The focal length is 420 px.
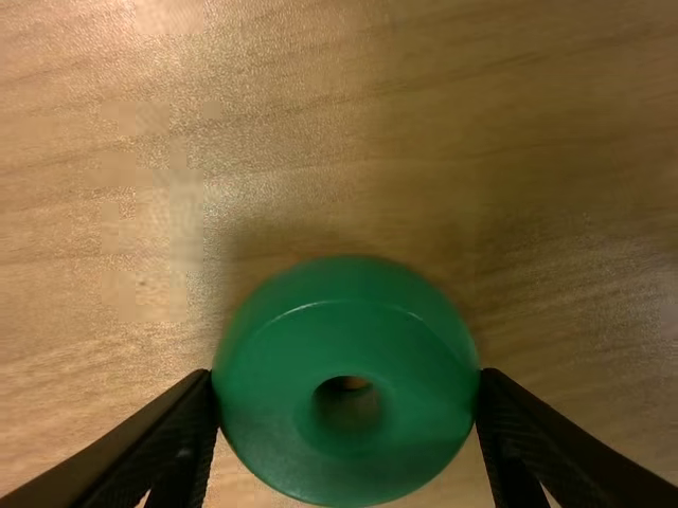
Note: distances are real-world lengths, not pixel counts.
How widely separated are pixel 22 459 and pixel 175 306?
66 mm

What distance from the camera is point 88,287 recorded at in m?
0.097

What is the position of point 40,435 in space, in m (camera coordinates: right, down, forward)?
(-0.081, 0.050, 0.110)

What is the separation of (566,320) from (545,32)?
6.5 centimetres

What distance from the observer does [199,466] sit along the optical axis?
2.75 inches

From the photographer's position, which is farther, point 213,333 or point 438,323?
point 213,333

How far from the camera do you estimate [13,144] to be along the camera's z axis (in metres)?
0.087

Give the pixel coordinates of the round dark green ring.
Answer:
(344, 329)

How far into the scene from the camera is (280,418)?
0.083 m

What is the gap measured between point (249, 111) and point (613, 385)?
0.369 ft

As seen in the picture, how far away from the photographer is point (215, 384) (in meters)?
0.086

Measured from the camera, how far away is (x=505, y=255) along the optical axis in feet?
0.314

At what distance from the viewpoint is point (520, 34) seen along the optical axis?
81 millimetres

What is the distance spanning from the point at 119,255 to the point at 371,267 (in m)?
0.058

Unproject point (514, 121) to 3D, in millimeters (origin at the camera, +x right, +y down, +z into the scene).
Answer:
(36, -28, 87)

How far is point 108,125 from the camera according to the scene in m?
0.086

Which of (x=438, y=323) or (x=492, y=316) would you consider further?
(x=492, y=316)
